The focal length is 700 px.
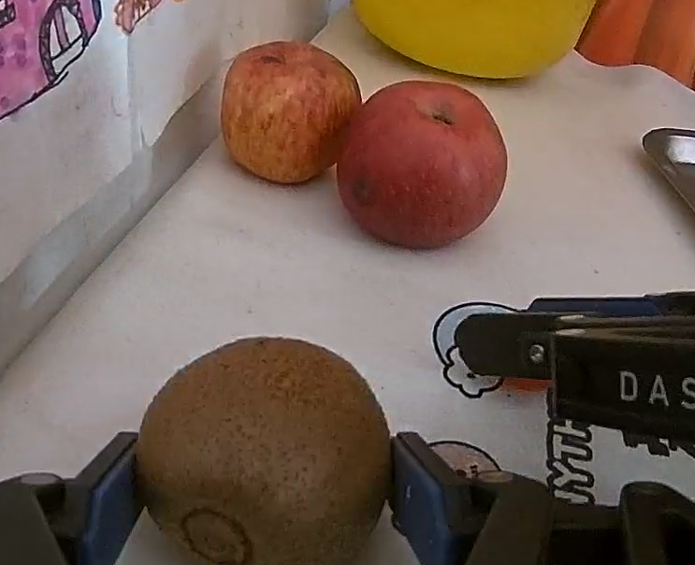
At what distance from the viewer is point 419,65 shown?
0.467 meters

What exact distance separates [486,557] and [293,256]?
0.631 ft

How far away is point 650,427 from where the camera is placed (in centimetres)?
12.8

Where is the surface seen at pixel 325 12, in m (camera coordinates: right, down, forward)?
(-0.014, -0.215, 0.526)

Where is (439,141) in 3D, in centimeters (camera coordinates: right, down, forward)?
(3.5, -5.2, 25.5)

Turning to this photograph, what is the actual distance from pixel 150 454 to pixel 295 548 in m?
0.034

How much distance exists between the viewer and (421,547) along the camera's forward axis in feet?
0.379

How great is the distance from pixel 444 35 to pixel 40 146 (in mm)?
310

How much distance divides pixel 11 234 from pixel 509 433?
0.511 feet

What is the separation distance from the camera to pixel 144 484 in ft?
0.425

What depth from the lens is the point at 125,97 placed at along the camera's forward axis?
8.74 inches

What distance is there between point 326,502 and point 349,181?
0.541 feet

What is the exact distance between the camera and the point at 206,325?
0.736 feet

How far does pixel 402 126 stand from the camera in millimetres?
257

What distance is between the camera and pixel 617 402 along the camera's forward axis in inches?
5.30

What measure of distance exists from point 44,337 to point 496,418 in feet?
0.475

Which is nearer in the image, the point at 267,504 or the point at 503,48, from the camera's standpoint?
the point at 267,504

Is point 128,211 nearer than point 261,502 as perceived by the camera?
No

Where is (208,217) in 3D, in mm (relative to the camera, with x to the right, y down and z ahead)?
(-56, -26, 278)

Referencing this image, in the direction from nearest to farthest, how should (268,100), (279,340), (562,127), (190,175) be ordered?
1. (279,340)
2. (268,100)
3. (190,175)
4. (562,127)

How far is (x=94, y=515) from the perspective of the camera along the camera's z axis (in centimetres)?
10.3

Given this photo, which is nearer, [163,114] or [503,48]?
[163,114]

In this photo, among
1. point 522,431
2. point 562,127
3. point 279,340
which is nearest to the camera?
point 279,340
